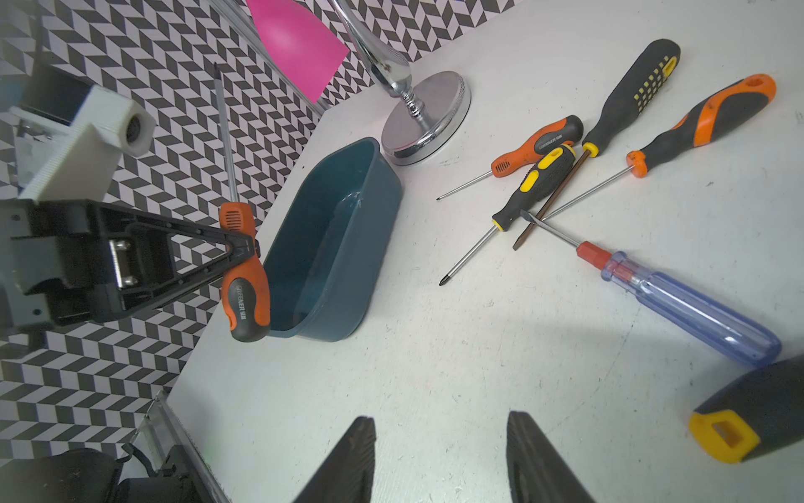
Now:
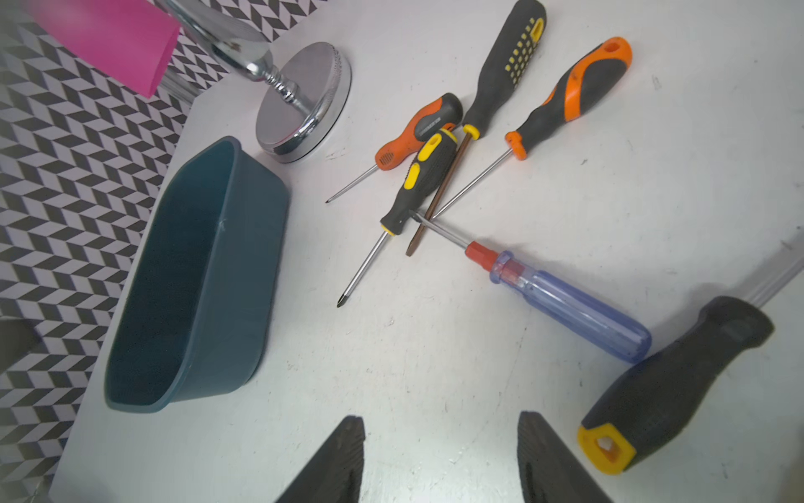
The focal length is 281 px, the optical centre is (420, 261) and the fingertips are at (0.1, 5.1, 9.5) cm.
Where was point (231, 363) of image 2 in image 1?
[340, 317]
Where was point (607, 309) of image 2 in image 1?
[732, 314]
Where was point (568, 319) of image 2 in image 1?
[685, 317]
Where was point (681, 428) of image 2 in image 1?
out of view
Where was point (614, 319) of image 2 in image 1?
[739, 322]
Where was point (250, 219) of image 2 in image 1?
[375, 203]
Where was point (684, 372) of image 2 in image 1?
out of view
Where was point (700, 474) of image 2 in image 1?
out of view
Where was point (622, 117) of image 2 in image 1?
[757, 146]
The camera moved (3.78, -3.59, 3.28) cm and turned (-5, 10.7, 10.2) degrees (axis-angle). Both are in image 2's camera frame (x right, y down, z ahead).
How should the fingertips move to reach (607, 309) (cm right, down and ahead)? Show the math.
Match in image 1: (732, 314)
Lens distortion: small
Corrected for the turn = (732, 314) rotated by (5, -10.7, -10.2) degrees = (635, 240)
Disparity in y = 240 - 309 = -69 px
Pixels from centre = 240 - 261 = -21 px
Depth = (focal length * move down - pixels from centre * move ahead) / disparity = (281 * (-3.59) - (-21) * 3.28) / (-69) = (-1008.79 - (-68.88)) / (-69) = -939.91 / (-69) = 13.6 cm
Right of the camera = (x - centre x) * depth / focal length = (607 - 420) * 13.6 / 281 = 9.1 cm
Down from the camera = (y - centre y) * depth / focal length = (309 - 261) * 13.6 / 281 = 2.3 cm
Offset = (right, down, depth) - fingertips = (9.1, 2.3, 13.6) - (0.1, 5.1, 9.5) = (9.0, -2.8, 4.1) cm
Is that point where the fingertips would close? no
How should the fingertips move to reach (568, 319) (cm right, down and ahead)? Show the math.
Match in image 1: (685, 317)
Lens distortion: small
Corrected for the turn = (685, 317) rotated by (5, -10.7, -10.2) degrees = (601, 249)
Disparity in y = 249 - 319 = -70 px
Pixels from centre = 249 - 261 = -12 px
Depth = (focal length * move down - pixels from centre * move ahead) / disparity = (281 * (-3.59) - (-12) * 3.28) / (-70) = (-1008.79 - (-39.36)) / (-70) = -969.43 / (-70) = 13.8 cm
Right of the camera ~ 7.1 cm
Down from the camera ~ 2.6 cm
Offset = (right, down, depth) - fingertips = (7.1, 2.6, 13.8) - (0.1, 5.1, 9.5) = (7.0, -2.5, 4.3) cm
Is that point where the fingertips would close? no
